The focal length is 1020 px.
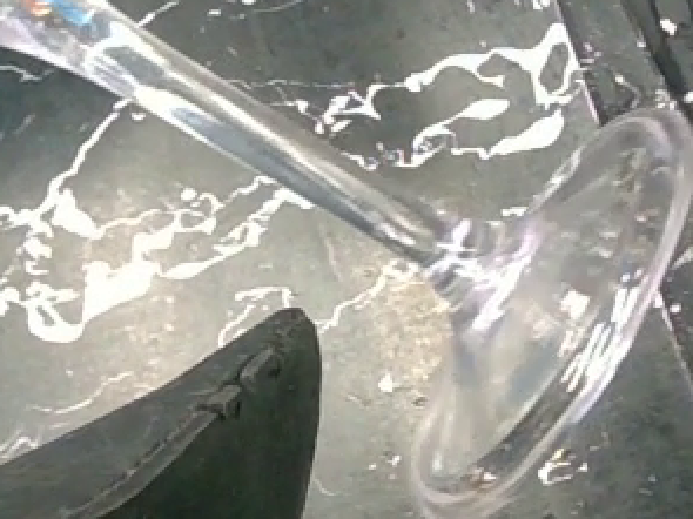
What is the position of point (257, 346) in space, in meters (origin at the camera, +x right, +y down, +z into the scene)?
(-0.010, 0.011, 0.130)

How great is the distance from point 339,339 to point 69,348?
0.099 m

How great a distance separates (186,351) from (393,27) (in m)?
0.134

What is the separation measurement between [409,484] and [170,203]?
0.131m

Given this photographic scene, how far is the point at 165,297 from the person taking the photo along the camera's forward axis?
37.6 centimetres

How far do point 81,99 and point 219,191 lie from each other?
0.212 ft

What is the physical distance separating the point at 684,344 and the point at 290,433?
22.8 centimetres

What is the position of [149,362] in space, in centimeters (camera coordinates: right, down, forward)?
(-6.7, 3.6, 37.6)

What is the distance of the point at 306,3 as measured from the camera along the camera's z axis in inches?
14.50

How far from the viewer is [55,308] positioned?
38.8 cm

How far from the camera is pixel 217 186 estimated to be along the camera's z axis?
373 millimetres

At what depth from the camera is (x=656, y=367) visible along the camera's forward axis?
32.4cm

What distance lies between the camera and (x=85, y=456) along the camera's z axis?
97 mm

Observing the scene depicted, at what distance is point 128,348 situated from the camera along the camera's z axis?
1.242 feet

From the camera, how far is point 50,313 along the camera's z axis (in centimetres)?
38.8

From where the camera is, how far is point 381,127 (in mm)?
357

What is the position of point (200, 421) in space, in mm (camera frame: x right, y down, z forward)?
(-14, 16, 104)

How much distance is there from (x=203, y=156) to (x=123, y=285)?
0.054m
